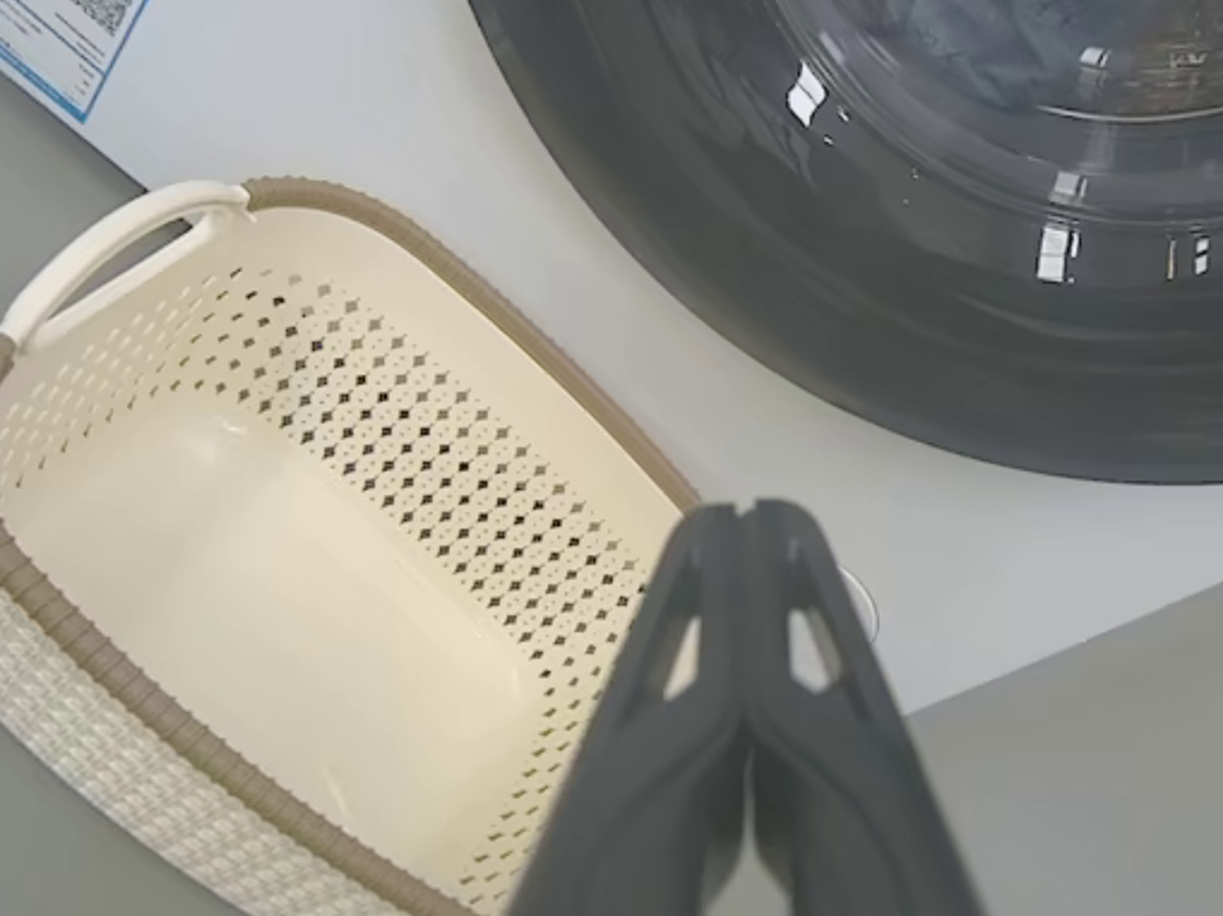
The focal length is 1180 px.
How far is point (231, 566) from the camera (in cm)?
50.6
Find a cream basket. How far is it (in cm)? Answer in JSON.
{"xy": [313, 513], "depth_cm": 54.5}
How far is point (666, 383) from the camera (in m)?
0.537
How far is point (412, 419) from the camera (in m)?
0.536
